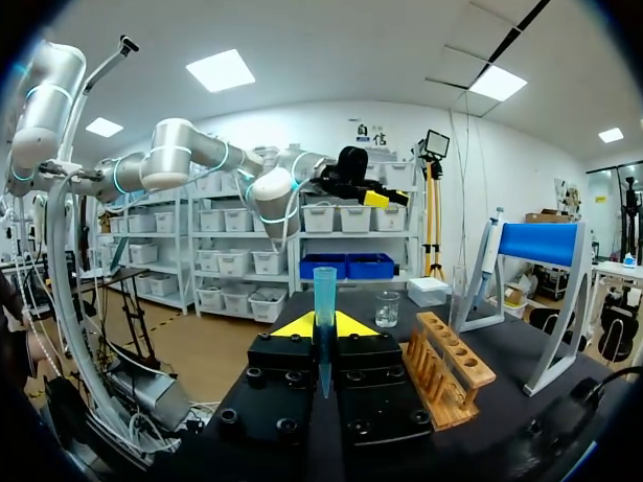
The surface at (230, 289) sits 224.1 cm from the camera.
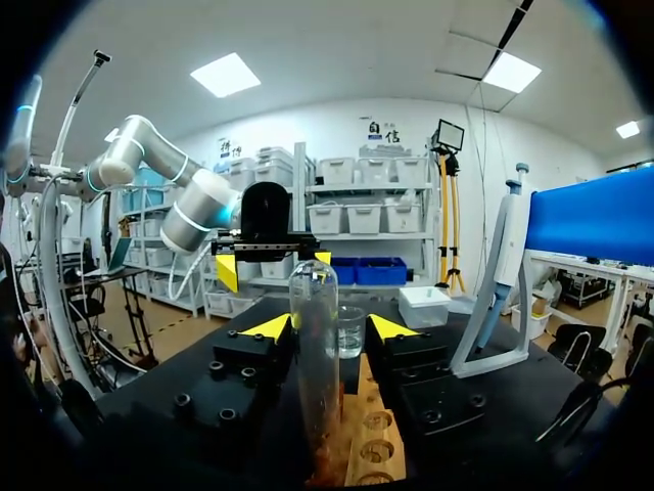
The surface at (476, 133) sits 201.3 cm from the camera.
